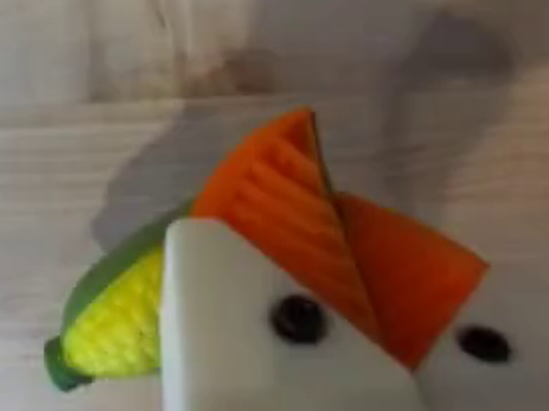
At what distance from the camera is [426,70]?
0.943ft

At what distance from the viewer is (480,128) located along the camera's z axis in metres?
0.297

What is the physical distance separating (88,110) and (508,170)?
0.164 m

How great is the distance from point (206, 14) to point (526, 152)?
5.28 inches

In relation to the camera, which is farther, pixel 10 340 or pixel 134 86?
pixel 10 340

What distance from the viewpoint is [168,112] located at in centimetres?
28.0

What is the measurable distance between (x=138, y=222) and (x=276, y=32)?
9.3cm

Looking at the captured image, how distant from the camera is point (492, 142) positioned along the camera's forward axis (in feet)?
0.983

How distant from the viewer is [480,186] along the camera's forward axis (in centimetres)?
30.5

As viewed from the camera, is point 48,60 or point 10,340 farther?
point 10,340

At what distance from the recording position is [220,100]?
281 mm

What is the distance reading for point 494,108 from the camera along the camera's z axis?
0.969 feet

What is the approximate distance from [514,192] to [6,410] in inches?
9.06

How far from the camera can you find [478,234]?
1.020 ft

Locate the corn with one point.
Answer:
[122, 316]

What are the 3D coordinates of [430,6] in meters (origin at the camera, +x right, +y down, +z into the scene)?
(0.056, -0.074, 0.280)

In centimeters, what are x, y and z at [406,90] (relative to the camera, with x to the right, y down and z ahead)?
(4.9, -4.4, 28.9)
